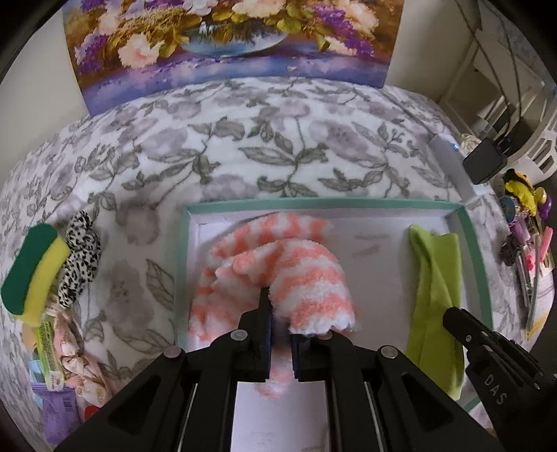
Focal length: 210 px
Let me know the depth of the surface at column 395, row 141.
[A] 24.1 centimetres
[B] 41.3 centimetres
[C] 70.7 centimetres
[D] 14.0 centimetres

[A] 24.1 centimetres

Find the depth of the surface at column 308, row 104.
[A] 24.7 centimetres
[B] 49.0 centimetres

[A] 24.7 centimetres

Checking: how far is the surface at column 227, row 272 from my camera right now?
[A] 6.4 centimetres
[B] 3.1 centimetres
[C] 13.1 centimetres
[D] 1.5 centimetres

[C] 13.1 centimetres

